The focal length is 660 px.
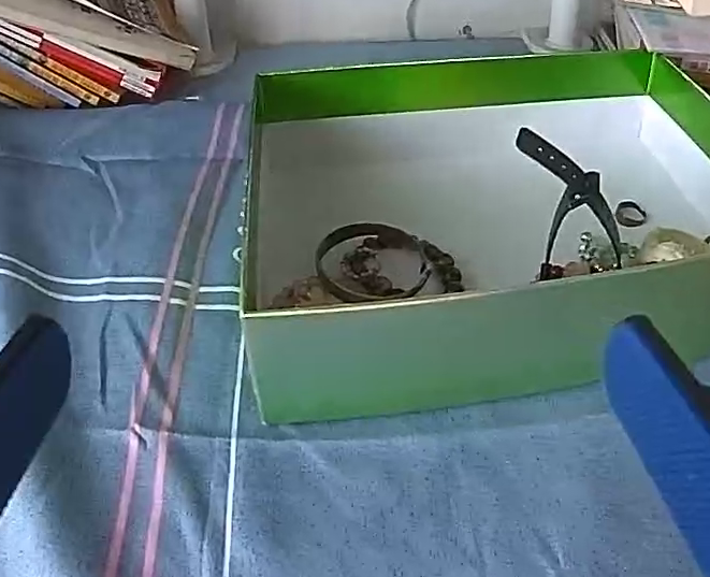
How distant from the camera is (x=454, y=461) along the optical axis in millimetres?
273

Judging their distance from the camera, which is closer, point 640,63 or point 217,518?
point 217,518

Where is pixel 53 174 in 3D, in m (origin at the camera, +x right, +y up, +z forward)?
(-0.215, 0.074, 0.432)

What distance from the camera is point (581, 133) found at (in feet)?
1.402

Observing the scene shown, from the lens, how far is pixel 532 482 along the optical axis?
263 millimetres

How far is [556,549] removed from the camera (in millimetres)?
239

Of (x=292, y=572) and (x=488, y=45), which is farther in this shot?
(x=488, y=45)

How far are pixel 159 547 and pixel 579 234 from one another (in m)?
0.277

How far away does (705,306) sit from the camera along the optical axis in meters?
0.268

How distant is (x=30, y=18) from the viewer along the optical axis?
0.412 metres

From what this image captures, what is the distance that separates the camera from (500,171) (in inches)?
16.44

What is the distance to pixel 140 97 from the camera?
0.505 m

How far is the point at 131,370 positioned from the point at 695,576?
0.267m

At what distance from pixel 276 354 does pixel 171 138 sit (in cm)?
26.2

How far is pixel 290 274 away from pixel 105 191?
0.521 feet

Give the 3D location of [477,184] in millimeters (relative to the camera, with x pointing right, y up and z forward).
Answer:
(78, 64, 410)

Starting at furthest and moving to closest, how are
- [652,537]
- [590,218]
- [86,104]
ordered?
[86,104], [590,218], [652,537]

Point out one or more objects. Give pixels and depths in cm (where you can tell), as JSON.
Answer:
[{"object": "green box", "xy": [507, 364], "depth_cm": 27.3}, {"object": "black watch strap", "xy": [571, 192], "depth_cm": 28.3}, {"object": "pale yellow watch", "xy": [674, 248]}]
